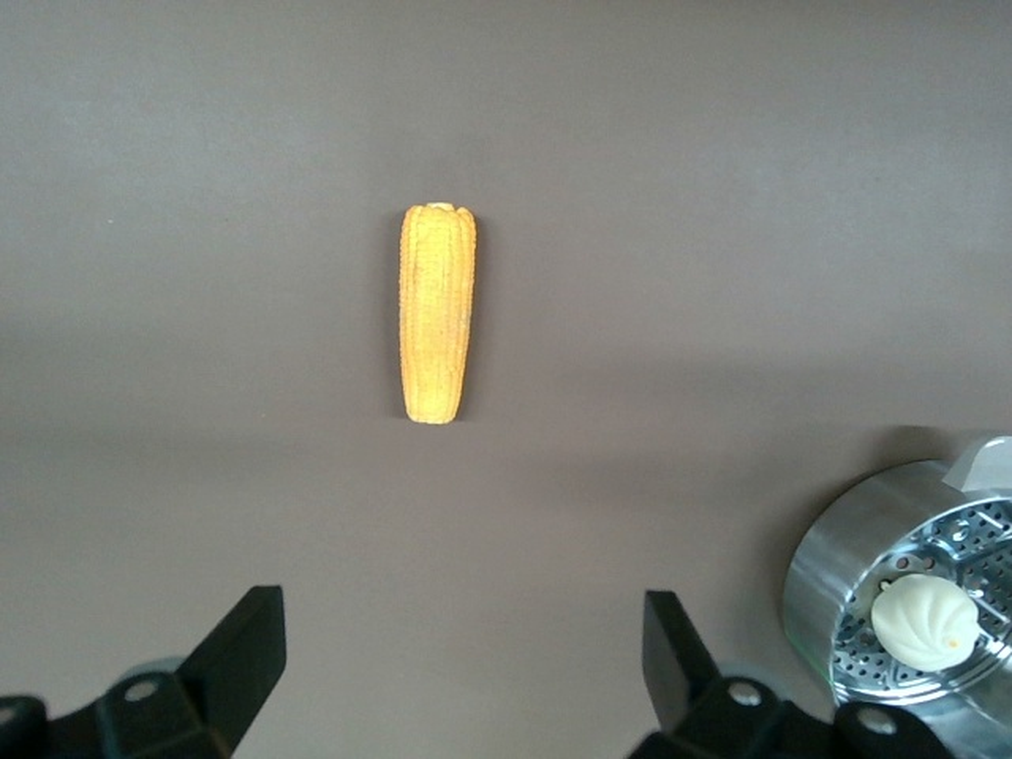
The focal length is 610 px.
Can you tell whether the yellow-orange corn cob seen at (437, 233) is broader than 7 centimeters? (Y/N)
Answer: N.
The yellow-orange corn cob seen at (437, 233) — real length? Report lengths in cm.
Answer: Approx. 15.2 centimeters.
